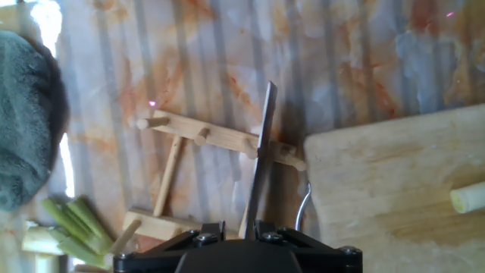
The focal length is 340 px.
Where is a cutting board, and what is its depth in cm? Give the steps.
Position in the image: (394, 174)
Opposite edges: (312, 188), (456, 188)
Size in pixels = 456 − 312 = 144 px
True size ≈ 15.9 cm
Depth = focal length × true size / size in pixels = 340 × 15.9 / 144 = 37.5 cm
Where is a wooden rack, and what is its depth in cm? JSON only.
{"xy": [218, 136], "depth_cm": 36.1}
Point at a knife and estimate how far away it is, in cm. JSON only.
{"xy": [260, 158], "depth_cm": 29.8}
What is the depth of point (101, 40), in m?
0.36
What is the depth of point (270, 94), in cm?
28.7
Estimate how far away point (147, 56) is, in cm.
36.4
